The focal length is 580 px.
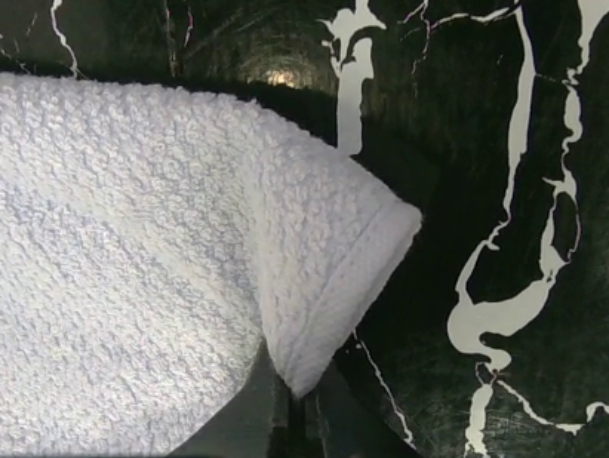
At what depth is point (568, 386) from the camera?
0.13 meters

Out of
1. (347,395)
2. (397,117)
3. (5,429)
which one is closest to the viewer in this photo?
(347,395)

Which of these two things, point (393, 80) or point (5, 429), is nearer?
point (393, 80)

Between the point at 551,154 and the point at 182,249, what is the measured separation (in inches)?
3.38

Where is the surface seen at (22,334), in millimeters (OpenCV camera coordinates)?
(-81, 30, 164)

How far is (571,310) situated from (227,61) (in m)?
0.09

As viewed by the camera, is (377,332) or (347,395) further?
(377,332)

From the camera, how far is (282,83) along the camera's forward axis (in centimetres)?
13.2

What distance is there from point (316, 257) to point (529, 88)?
2.11 inches

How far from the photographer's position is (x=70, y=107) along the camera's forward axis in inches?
5.51

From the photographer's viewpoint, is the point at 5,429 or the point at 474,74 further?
the point at 5,429

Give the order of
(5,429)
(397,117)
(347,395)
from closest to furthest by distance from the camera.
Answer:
(347,395), (397,117), (5,429)

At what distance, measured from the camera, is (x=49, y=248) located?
153 mm

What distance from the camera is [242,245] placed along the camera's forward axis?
0.14 metres

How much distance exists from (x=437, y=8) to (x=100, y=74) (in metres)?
0.08

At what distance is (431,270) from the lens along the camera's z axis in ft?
0.44

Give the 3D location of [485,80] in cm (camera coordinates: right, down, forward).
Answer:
(3.6, -2.9, 11.9)

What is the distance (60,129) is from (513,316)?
11.5 cm

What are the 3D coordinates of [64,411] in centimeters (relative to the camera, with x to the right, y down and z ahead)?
(-7.1, 5.4, 16.7)

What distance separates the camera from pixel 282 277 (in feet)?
0.40

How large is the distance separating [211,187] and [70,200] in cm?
3.9

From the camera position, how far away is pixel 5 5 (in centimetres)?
14.8

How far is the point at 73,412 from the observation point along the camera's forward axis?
16.6cm
